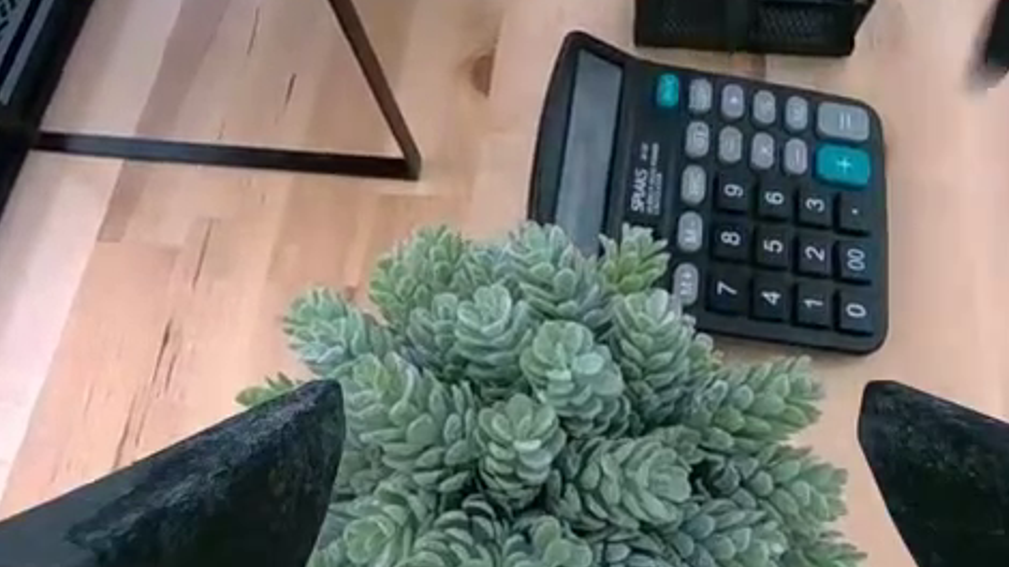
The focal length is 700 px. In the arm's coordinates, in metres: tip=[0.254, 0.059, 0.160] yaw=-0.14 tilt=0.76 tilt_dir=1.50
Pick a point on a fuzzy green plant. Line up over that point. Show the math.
Fuzzy green plant: at (563, 434)
Spot straight below the gripper: (607, 453)
Gap right in the picture ≈ -0.009 m
Gap up in the picture ≈ 0.004 m
Picture right, in the arm's axes = (cos(yaw), sin(yaw)) = (cos(-0.14), sin(-0.14)) = (0.990, -0.140)
Picture up, in the arm's axes = (-sin(yaw), cos(yaw)) = (0.140, 0.990)
Move = gap right · picture right + gap up · picture up = -0.009 · (0.990, -0.140) + 0.004 · (0.140, 0.990) = (-0.008, 0.005) m
Goal = tip + move = (0.254, 0.059) + (-0.008, 0.005) = (0.246, 0.064) m
Distance to move = √((-0.008)² + 0.005²) = 0.009 m
Already lined up (within 0.02 m)? 0.009 < 0.02, so yes
